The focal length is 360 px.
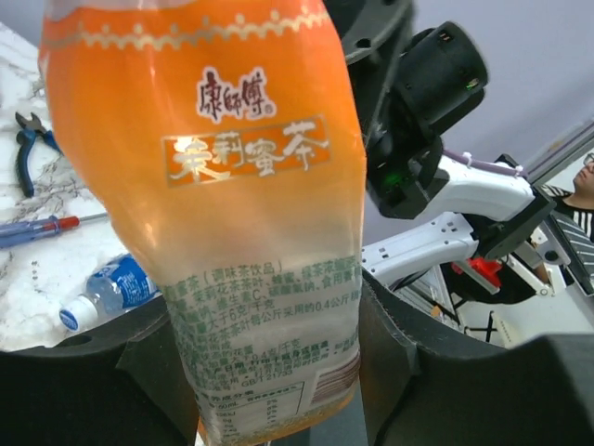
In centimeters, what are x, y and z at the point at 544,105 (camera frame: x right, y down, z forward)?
(44.5, -22.3, 65.6)

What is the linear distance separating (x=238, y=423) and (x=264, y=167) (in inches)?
2.80

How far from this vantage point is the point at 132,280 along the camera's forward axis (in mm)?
399

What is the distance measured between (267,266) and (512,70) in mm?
722

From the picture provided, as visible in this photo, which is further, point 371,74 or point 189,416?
point 371,74

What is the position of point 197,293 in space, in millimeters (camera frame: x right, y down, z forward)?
(-22, 14, 77)

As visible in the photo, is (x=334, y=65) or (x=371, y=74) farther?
(x=371, y=74)

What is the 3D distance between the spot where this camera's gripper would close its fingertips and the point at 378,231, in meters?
0.689

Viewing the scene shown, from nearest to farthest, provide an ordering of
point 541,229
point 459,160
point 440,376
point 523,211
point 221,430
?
point 440,376 < point 221,430 < point 459,160 < point 523,211 < point 541,229

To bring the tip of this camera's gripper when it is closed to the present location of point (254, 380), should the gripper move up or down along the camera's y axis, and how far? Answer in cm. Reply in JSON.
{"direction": "down", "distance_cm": 2.0}

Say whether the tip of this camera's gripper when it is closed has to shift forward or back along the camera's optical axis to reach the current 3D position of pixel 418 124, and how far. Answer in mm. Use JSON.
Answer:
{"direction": "forward", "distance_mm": 129}

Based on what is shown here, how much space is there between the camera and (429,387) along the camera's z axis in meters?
0.058

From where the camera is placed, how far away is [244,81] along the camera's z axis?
6.7 cm

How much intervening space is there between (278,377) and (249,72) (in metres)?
0.074

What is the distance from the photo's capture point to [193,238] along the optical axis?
7.2 centimetres

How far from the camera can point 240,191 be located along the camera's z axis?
0.235 ft

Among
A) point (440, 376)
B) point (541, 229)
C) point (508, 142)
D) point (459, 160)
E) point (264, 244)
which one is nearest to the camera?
point (440, 376)

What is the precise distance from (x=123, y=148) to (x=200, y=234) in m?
0.021

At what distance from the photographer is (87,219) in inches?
18.89

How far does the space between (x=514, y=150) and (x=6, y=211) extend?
83.2 centimetres

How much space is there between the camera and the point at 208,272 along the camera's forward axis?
2.97 inches

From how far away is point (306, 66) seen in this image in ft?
0.227

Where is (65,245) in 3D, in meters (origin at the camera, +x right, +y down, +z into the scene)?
(-0.286, 0.022, 0.438)

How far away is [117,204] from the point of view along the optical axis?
2.66 inches

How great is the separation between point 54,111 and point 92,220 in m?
0.480

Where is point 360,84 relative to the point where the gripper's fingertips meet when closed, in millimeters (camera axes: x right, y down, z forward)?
(38, -94, 40)

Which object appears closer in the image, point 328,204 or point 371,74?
point 328,204
